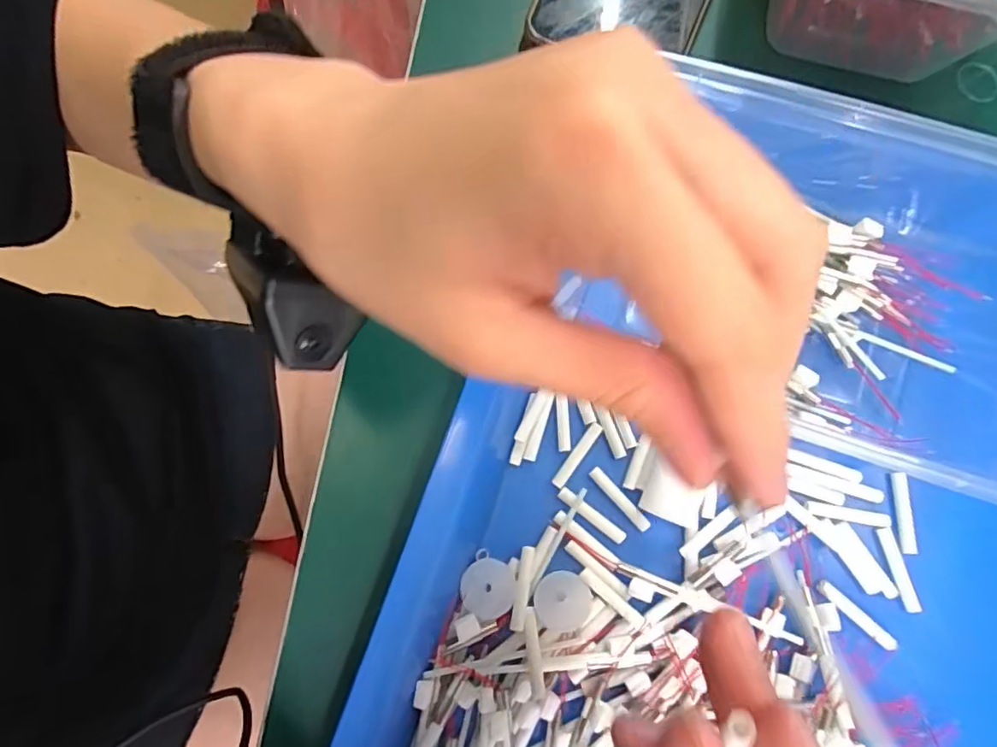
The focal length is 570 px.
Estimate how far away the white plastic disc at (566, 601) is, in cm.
21.1
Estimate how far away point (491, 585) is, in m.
0.212
